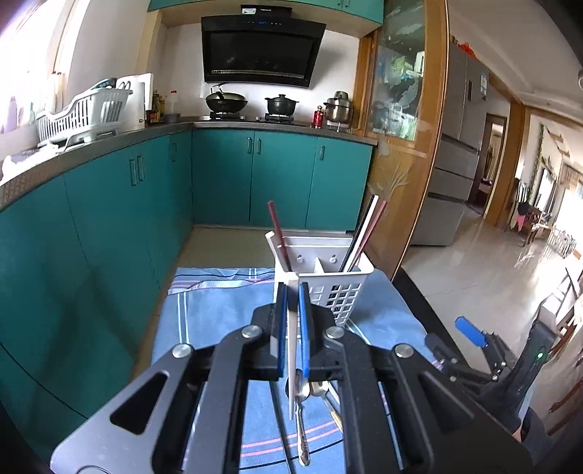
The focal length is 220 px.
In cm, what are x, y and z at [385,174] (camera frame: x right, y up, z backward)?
(62.6, 37.9, -137.6)

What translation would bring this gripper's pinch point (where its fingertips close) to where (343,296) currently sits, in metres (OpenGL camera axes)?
(0.079, -0.066, -0.202)

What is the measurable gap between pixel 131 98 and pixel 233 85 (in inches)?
45.86

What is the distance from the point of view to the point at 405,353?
0.062 metres

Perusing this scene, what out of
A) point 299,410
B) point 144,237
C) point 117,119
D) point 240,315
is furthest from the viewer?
point 144,237

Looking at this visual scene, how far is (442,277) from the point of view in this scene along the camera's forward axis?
1.396 metres

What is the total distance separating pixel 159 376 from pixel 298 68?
194.3 cm

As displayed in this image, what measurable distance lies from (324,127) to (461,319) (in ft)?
6.070

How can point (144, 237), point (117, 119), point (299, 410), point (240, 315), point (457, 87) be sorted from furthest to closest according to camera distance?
1. point (457, 87)
2. point (144, 237)
3. point (117, 119)
4. point (240, 315)
5. point (299, 410)

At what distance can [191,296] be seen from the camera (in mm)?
412

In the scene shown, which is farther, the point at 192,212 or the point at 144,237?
the point at 192,212

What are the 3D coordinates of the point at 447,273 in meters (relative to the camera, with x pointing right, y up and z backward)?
(1.236, -0.334, -1.442)

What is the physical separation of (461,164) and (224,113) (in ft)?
6.235

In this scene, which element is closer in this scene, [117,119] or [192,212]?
[117,119]

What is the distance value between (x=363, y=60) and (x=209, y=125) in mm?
1448

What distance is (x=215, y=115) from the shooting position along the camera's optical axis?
4.599 ft

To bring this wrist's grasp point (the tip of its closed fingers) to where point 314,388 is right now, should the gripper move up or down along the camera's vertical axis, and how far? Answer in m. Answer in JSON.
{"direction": "down", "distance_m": 0.203}

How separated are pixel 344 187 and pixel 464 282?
1239 mm

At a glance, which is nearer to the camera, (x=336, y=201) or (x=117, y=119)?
(x=117, y=119)

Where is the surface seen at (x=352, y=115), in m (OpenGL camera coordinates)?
(0.520, 1.002, -1.696)

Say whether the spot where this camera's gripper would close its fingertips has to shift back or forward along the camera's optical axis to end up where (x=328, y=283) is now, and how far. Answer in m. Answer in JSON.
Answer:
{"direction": "forward", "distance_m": 0.178}

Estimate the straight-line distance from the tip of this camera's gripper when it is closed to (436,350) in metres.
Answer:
0.179

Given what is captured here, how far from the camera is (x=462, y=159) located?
54.12 inches

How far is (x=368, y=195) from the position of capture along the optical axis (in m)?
1.597

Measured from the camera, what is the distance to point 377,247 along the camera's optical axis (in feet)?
4.757

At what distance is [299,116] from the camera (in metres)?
1.764

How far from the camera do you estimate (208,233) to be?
5.042ft
